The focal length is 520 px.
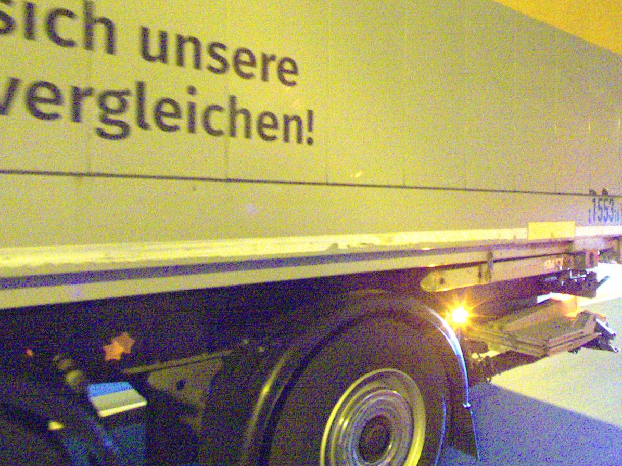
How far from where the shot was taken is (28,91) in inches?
55.0

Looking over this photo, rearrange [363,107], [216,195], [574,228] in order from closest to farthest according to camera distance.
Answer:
[216,195] → [363,107] → [574,228]

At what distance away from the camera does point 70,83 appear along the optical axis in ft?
4.85

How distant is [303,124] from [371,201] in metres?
0.39

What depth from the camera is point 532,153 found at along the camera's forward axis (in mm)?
2687

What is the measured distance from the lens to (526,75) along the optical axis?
2644mm

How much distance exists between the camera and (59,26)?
1500 millimetres

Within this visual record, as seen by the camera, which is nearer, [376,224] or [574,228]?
[376,224]

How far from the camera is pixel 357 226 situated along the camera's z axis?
6.85 feet

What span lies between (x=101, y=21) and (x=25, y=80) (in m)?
0.25

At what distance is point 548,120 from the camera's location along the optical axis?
9.12 ft

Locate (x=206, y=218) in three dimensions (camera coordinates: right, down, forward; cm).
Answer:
(-31, -4, 161)

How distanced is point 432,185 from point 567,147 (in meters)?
1.22

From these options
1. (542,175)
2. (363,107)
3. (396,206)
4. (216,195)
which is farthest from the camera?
(542,175)

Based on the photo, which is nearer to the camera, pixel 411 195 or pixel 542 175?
pixel 411 195

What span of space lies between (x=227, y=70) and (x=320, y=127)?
38 cm

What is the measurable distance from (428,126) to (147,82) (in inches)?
48.6

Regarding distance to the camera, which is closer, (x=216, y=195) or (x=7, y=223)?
(x=7, y=223)

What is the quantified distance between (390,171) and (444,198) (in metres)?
0.41

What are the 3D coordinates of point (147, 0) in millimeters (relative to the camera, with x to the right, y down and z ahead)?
(-454, -630, 1488)

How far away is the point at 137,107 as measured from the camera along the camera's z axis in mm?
1578

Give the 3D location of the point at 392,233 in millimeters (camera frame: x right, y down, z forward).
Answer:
(366, 2, 2275)

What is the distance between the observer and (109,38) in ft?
4.92
